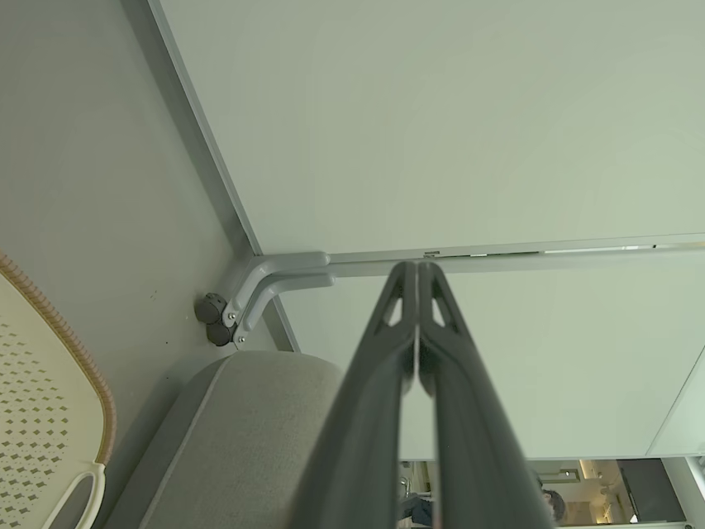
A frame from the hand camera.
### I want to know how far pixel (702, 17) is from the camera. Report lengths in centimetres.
About 53.9 cm.

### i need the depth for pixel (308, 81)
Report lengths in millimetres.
Looks like 726 mm.

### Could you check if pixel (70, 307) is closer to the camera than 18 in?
No.

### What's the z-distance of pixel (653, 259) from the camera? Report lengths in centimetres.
The camera is 85.3 cm from pixel (653, 259).

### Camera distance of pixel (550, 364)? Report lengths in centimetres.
The camera is 114.0 cm from pixel (550, 364).

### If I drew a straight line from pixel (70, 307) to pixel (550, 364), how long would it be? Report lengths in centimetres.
~113.5 cm

